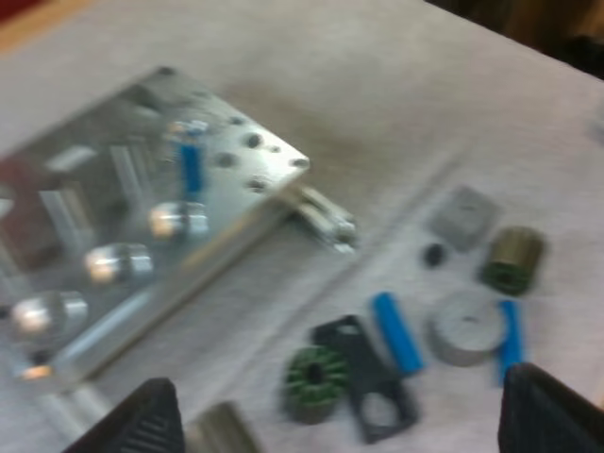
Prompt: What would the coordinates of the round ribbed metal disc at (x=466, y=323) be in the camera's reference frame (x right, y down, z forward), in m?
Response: (0.105, 0.059, 0.398)

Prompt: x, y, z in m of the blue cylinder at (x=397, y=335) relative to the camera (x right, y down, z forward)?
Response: (0.058, 0.069, 0.402)

